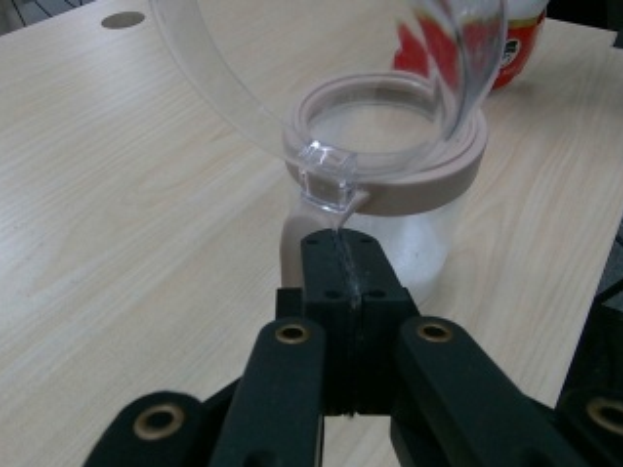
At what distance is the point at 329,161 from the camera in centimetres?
13.1

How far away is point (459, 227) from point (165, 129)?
8.88 inches

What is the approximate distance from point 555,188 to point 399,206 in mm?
180

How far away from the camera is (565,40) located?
42.2 cm

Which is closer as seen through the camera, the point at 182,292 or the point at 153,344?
the point at 153,344

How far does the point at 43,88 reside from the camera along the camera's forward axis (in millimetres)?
366

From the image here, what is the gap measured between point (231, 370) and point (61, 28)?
45.4 centimetres

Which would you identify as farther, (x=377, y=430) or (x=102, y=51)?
(x=102, y=51)

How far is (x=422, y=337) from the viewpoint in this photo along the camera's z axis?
0.07m

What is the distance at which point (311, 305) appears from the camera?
80 millimetres

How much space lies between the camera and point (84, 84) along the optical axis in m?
0.37

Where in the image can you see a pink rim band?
[395,184]

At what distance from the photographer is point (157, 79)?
0.38 metres

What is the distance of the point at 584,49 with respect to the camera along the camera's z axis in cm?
40.6

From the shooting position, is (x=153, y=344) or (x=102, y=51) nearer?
(x=153, y=344)

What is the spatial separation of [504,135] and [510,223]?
3.60 inches

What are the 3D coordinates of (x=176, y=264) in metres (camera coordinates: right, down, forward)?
(-0.076, 0.018, 0.236)

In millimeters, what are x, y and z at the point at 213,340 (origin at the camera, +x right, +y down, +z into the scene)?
(-48, 52, 205)
